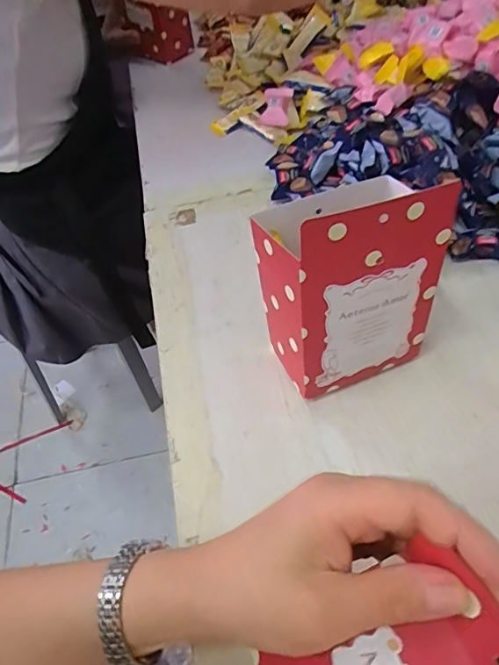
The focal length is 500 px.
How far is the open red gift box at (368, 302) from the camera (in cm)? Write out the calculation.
Edge pixels: (355, 183), (355, 383)
Actual size ~ 13.3 cm
Size in pixels = 383 - 183 = 200 px
Depth = focal length * actual size / size in pixels = 500 * 13.3 / 200 = 33.2 cm
